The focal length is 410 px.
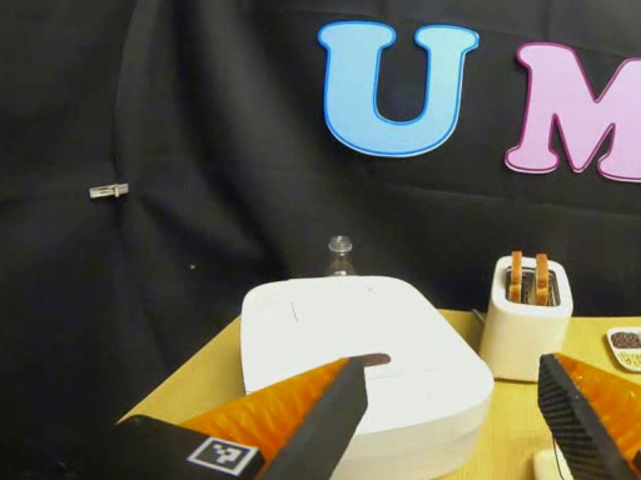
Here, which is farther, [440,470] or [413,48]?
[413,48]

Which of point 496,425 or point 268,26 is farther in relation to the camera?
point 268,26

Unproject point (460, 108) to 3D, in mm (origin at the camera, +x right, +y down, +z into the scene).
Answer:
(260, -288, 694)

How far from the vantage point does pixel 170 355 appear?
3.269ft

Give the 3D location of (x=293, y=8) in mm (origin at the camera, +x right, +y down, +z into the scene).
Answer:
(-94, -544, 724)

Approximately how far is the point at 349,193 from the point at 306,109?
0.710 feet

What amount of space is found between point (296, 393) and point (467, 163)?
700 millimetres

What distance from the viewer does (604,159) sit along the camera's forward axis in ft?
2.026

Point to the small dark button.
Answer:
(377, 360)

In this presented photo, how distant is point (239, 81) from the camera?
787 millimetres

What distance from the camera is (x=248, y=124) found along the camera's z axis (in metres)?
0.806

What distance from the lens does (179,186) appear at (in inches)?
35.48

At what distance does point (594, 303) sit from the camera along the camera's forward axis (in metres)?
0.710

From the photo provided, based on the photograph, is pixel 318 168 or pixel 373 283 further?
pixel 318 168

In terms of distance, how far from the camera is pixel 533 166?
0.672m

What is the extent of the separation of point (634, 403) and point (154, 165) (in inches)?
38.26

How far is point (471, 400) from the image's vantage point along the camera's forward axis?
0.303 m

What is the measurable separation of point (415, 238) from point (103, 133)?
29.87 inches
